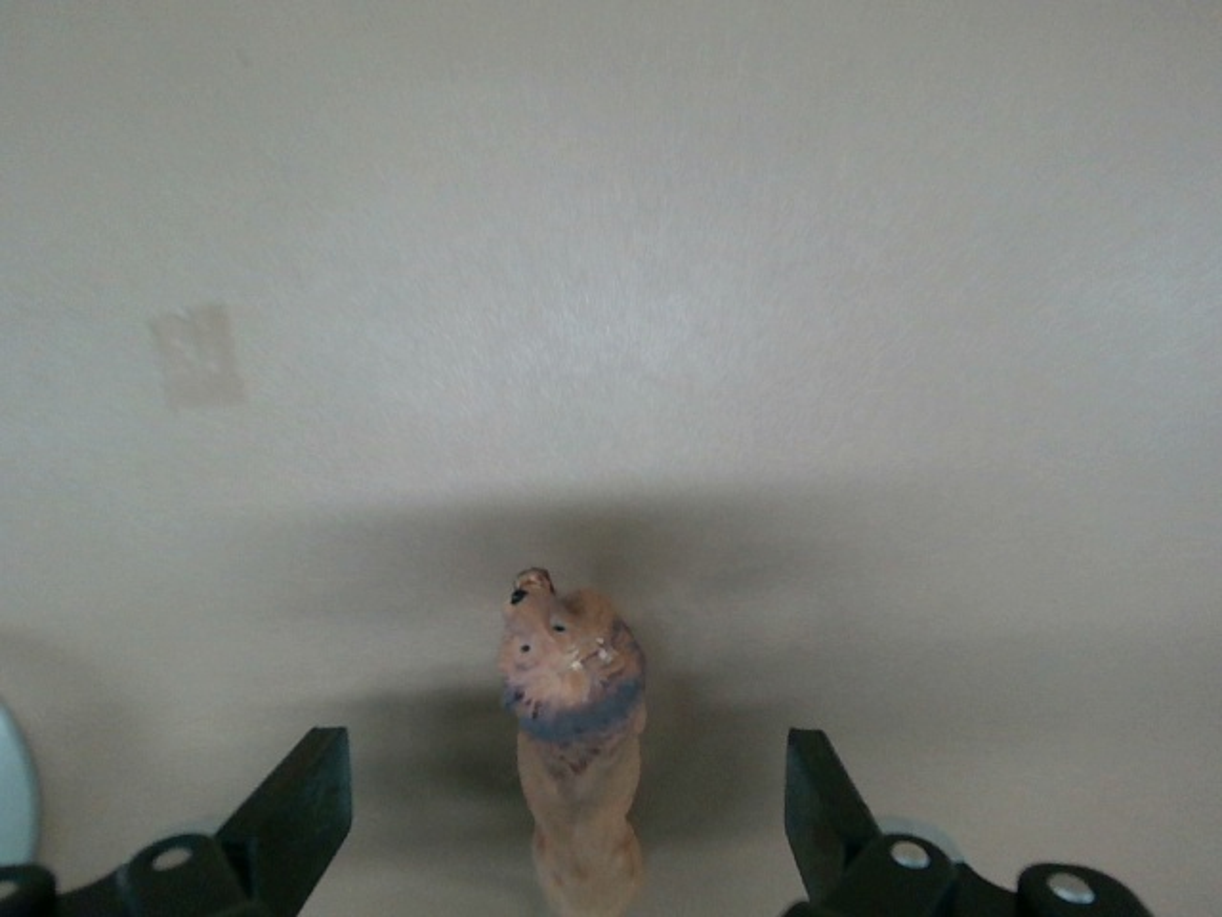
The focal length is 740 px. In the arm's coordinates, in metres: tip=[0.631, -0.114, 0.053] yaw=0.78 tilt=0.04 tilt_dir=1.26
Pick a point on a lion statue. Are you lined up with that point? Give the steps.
Lion statue: pixel (573, 736)
Going straight down, the gripper lands at: (570, 746)
Error right in the picture ≈ 0.001 m
Error up in the picture ≈ 0.004 m
Picture right, in the arm's axes = (cos(yaw), sin(yaw)) = (cos(0.78), sin(0.78)) = (0.711, 0.703)
Picture up, in the arm's axes = (-sin(yaw), cos(yaw)) = (-0.703, 0.711)
Move = error right × picture right + error up × picture up = 0.001 × (0.711, 0.703) + 0.004 × (-0.703, 0.711) = (-0.002, 0.004) m
Goal = tip + move = (0.631, -0.114) + (-0.002, 0.004) = (0.629, -0.110) m
Length of the move = √((-0.002)² + 0.004²) = 0.004 m
Lined up (within 0.02 m)? 0.004 < 0.02, so yes
